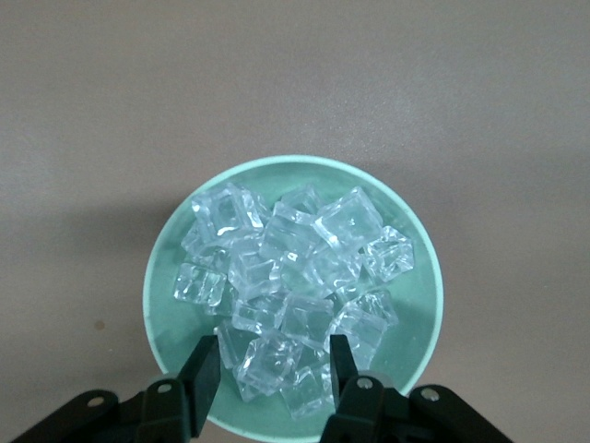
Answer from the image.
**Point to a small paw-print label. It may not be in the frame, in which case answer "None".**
None

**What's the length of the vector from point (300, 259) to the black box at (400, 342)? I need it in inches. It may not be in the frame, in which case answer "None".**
None

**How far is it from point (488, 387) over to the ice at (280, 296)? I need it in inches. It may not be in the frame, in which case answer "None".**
6.1

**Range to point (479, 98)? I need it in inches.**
7.9

